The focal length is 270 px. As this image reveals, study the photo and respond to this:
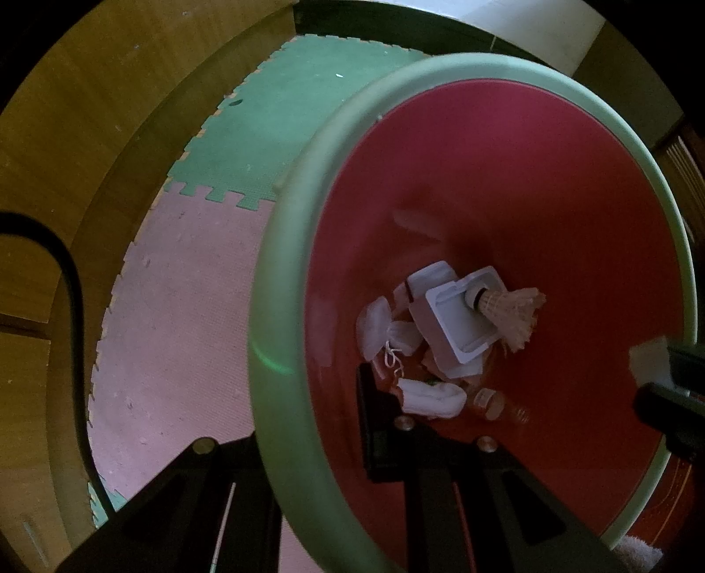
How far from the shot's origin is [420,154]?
11.7 cm

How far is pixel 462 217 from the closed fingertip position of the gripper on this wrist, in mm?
135

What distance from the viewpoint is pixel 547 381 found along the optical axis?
176 mm

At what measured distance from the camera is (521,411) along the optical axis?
7.07 inches

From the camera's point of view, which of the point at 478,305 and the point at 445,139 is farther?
the point at 478,305

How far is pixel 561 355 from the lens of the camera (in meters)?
0.17

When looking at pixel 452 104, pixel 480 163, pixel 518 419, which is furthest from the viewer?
pixel 518 419

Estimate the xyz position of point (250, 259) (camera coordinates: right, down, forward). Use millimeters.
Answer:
(-99, -42, 274)

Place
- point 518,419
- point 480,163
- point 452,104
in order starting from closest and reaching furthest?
point 452,104, point 480,163, point 518,419

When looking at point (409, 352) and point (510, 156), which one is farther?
point (409, 352)

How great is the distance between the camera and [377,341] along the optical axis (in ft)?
0.59

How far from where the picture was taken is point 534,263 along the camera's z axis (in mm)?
181

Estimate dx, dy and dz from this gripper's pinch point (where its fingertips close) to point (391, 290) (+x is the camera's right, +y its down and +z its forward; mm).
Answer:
(35, -41, 67)

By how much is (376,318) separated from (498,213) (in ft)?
0.39

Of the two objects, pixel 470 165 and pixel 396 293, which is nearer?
pixel 470 165

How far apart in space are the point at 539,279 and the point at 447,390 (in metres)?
0.12

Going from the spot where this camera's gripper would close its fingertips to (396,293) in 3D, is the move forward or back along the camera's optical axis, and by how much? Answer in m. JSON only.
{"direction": "forward", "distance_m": 0.067}

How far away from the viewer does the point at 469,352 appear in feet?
0.57

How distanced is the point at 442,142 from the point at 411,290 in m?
0.10

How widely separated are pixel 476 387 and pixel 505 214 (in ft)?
0.44

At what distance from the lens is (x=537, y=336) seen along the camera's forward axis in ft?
0.62

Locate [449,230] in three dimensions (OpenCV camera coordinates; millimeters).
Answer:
(78, -51, 184)

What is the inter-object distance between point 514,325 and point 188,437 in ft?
1.05

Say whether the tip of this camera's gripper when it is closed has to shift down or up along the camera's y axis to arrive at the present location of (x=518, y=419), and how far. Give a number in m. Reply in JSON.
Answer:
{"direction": "down", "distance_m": 0.067}

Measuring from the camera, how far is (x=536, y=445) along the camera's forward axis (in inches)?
6.00

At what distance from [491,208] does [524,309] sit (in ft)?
0.25

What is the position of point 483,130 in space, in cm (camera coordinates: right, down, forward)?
(7.5, -9.1, 11.0)
